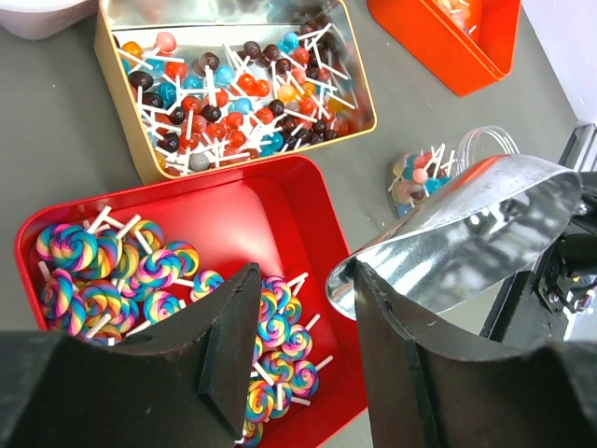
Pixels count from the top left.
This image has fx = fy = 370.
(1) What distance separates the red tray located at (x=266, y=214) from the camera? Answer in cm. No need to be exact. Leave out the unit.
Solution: 30
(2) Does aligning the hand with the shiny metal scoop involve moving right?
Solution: yep
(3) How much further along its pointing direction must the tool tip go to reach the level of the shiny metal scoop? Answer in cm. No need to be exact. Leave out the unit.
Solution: 3
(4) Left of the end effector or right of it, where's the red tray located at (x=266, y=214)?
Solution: left
